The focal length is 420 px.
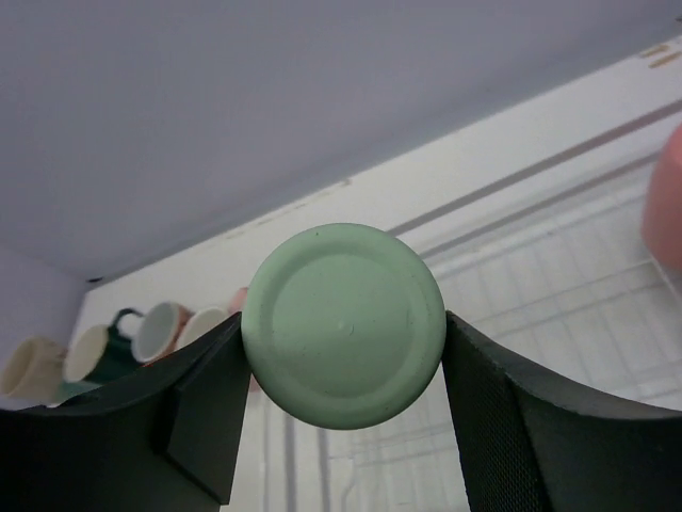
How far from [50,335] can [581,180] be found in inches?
38.47

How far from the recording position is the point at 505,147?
50.6cm

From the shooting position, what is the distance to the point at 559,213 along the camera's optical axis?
1.420 feet

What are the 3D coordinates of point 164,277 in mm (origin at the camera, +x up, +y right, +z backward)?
(-28, -339, -765)

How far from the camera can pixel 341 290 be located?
0.394 ft

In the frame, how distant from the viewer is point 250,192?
0.707m

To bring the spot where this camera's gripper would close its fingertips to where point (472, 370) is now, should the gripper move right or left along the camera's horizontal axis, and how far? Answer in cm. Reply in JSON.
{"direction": "right", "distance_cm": 3.3}

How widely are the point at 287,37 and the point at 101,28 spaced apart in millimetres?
205

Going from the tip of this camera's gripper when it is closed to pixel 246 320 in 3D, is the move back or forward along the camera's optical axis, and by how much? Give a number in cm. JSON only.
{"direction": "back", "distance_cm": 2.7}

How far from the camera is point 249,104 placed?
0.557 m

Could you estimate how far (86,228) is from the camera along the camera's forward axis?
0.770 metres

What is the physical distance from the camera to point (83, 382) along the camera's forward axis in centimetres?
55.8

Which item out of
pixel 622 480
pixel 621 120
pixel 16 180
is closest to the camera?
pixel 622 480

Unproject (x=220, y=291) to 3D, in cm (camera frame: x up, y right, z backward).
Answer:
(-4.6, -20.5, -66.2)

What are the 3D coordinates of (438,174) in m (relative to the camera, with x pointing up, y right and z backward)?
(0.114, 0.115, -0.542)

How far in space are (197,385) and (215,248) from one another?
0.663 m

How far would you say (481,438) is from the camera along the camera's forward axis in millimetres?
100

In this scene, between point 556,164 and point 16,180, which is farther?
point 16,180

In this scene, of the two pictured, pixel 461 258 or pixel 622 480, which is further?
pixel 461 258

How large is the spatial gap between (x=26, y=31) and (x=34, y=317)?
588 mm

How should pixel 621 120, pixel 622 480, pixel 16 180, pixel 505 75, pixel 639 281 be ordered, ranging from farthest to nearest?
pixel 16 180
pixel 505 75
pixel 621 120
pixel 639 281
pixel 622 480

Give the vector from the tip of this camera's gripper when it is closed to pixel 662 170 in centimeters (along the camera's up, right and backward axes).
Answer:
(7.7, 20.2, -11.6)

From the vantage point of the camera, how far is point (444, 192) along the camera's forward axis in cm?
52.4

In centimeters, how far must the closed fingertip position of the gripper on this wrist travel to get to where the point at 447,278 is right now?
33.5

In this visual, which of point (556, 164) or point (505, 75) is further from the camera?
point (505, 75)

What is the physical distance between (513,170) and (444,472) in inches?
13.13

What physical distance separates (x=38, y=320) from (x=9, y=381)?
25.9 centimetres
